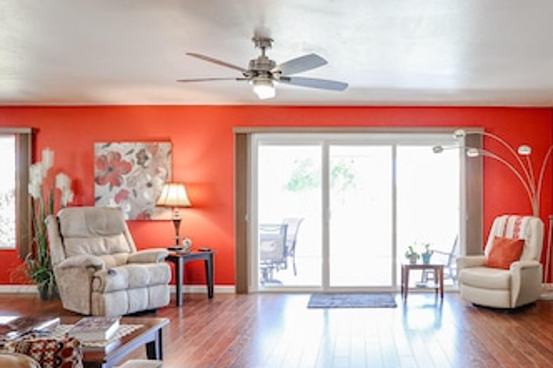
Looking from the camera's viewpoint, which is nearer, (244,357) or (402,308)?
(244,357)

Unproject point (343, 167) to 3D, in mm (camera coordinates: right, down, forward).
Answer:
(815, -195, 6262)

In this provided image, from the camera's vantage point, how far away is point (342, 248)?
6.30m

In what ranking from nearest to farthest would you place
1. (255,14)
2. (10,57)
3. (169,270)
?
(255,14), (10,57), (169,270)

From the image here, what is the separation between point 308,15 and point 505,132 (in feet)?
11.9

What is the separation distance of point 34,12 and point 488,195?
4.75 m

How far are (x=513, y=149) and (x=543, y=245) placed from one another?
1202mm

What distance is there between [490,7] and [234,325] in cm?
339

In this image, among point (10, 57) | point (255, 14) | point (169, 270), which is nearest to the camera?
point (255, 14)

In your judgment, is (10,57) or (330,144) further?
(330,144)

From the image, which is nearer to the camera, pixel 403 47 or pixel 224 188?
pixel 403 47

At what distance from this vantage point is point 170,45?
13.6 feet

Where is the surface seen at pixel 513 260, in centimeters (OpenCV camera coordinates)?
(243, 78, 510)

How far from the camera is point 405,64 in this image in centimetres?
434

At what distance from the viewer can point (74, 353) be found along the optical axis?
1.64 meters

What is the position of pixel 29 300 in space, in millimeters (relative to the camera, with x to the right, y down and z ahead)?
(-2625, 1284, 6391)

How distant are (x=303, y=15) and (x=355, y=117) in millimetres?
2987

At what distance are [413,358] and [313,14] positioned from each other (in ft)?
7.95

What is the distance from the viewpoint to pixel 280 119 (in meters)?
6.34

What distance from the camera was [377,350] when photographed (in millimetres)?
3909

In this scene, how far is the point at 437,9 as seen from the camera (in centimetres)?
311

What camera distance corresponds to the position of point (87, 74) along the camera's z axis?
5.18 meters

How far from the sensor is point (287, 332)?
4.58 m
